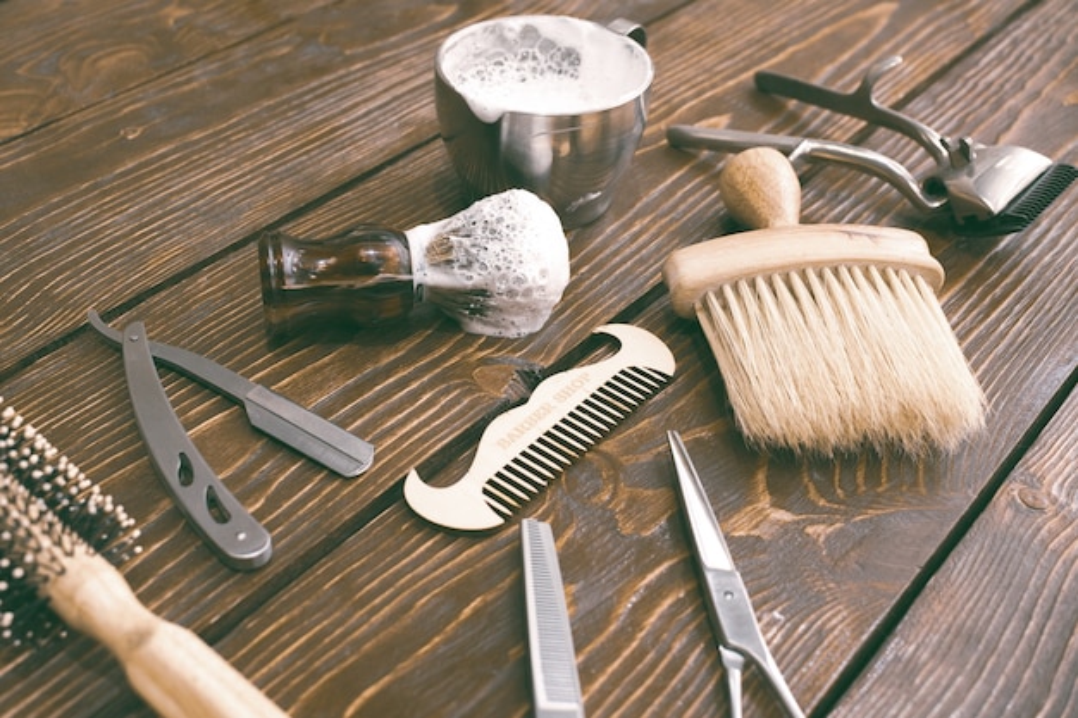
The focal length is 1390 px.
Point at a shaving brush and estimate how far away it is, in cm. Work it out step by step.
Location: (424, 266)
Edges: (262, 286), (565, 255)
Apparent span = sqrt((565 - 262)^2 + (286 - 255)^2) = 305 px
Physical span ≈ 10.4 cm
Depth = focal length * physical span / apparent span = 1390 * 10.4 / 305 = 47.4 cm
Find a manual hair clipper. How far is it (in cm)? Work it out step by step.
Location: (956, 160)
Edges: (674, 126), (1056, 195)
Apparent span = sqrt((1056 - 674)^2 + (195 - 126)^2) = 388 px
Physical span ≈ 15.4 cm
Depth = focal length * physical span / apparent span = 1390 * 15.4 / 388 = 55.2 cm
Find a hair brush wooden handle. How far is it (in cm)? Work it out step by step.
Location: (784, 238)
Edges: (674, 252), (922, 238)
Apparent span = sqrt((922 - 674)^2 + (252 - 238)^2) = 248 px
Physical span ≈ 8.8 cm
Depth = focal length * physical span / apparent span = 1390 * 8.8 / 248 = 49.3 cm
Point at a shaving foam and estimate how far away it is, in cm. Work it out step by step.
Location: (543, 66)
Edges: (438, 64), (651, 69)
Apparent span = sqrt((651 - 438)^2 + (69 - 64)^2) = 213 px
Physical span ≈ 8.1 cm
Depth = focal length * physical span / apparent span = 1390 * 8.1 / 213 = 52.9 cm
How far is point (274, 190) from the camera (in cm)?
55.0
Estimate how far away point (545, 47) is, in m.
0.53
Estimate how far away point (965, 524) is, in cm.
44.5
